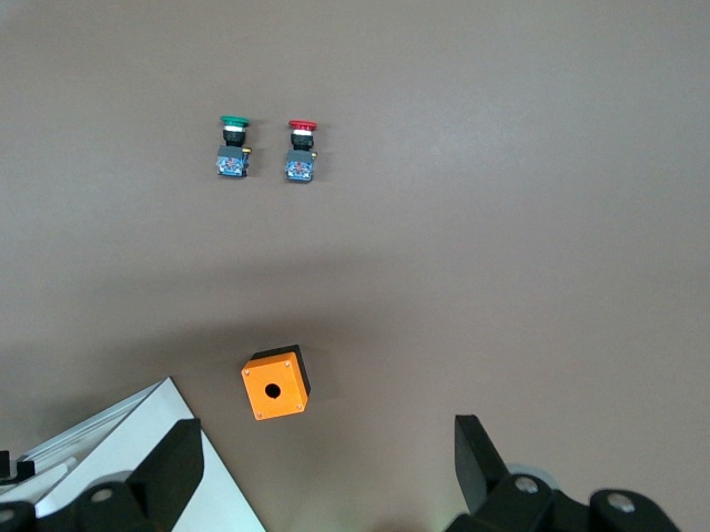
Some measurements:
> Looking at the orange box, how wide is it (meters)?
0.086 m
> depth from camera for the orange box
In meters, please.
0.590 m
